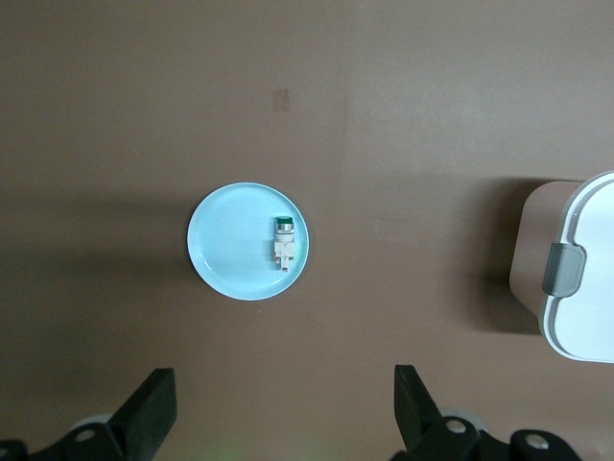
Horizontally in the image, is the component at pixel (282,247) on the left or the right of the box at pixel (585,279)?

Left.

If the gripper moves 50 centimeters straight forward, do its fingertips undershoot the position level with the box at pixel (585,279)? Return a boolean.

False

